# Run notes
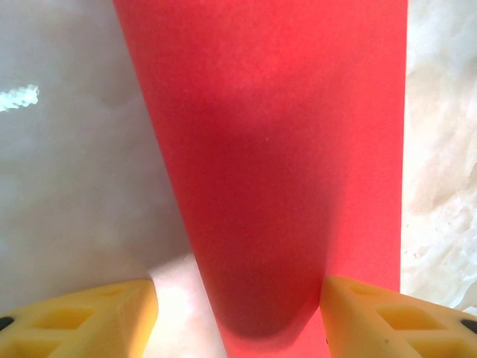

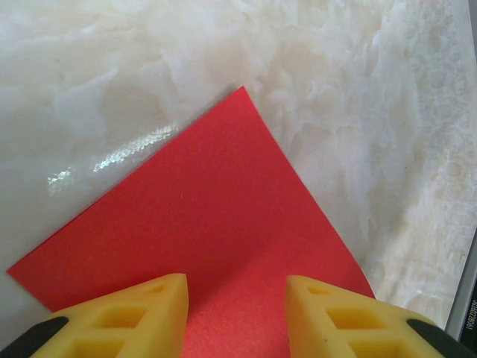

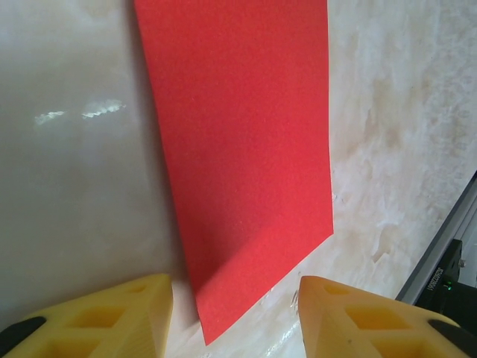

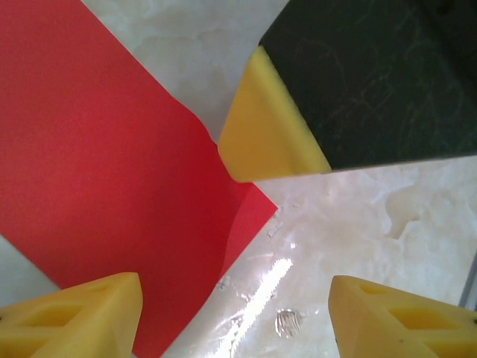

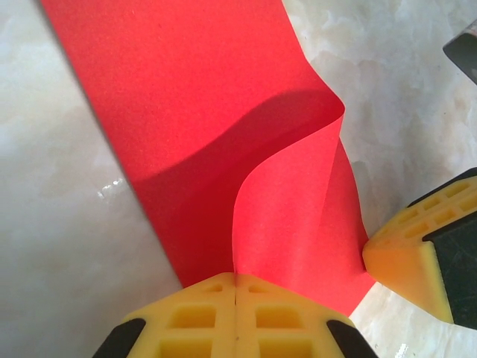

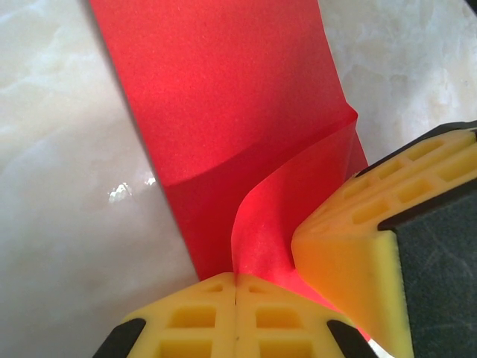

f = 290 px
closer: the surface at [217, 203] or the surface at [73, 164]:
the surface at [73, 164]
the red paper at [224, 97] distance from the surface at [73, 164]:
51 mm
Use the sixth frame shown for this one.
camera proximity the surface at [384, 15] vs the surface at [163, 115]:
the surface at [163, 115]
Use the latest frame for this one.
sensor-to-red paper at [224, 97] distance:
100 mm
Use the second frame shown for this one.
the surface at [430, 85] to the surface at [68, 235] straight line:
315 mm
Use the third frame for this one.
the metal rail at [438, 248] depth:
345 mm
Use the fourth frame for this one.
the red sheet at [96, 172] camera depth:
132 mm
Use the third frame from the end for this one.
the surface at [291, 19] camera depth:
62 mm
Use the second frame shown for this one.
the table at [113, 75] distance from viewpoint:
85 mm
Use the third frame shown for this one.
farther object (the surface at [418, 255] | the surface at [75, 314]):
the surface at [418, 255]
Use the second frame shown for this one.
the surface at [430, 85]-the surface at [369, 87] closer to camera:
the surface at [369, 87]
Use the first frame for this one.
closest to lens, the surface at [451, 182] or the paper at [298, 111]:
the paper at [298, 111]
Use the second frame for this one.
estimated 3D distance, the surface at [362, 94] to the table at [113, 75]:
154 mm
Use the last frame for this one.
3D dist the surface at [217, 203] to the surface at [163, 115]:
32 mm
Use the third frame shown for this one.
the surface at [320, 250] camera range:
160 mm
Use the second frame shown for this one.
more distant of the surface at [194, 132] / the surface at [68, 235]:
the surface at [194, 132]
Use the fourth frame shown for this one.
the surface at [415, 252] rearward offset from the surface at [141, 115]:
50 mm
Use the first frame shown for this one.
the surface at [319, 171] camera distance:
93 mm
